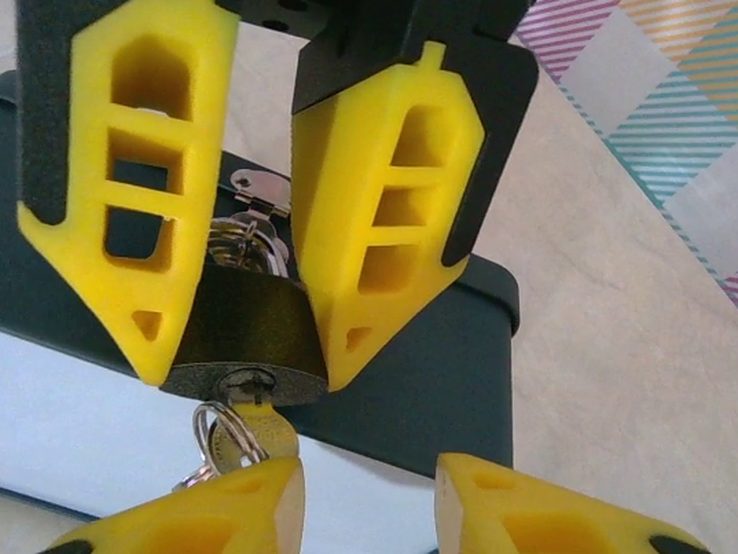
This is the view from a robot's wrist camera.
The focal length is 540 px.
Please identify which of point (318, 507) and point (206, 391) is nearest the camera.
Point (206, 391)
Please identify which of point (24, 323) and point (30, 147) is nearest the camera.
Point (30, 147)
Please identify which of point (602, 447) and point (630, 211) is nearest the camera.
Point (602, 447)
